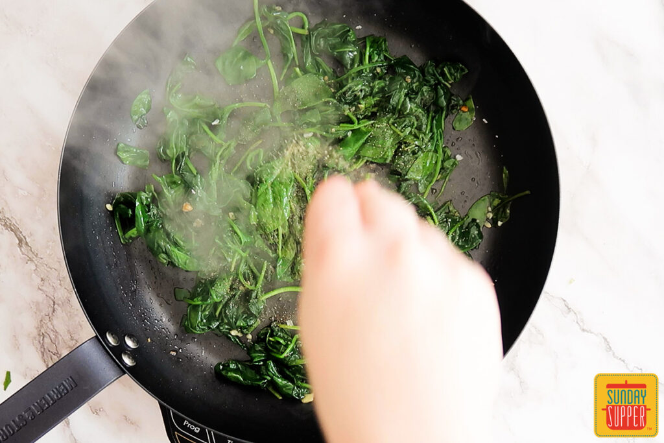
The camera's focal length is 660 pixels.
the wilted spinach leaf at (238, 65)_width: 0.02 m
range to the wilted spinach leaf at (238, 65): 0.39 m
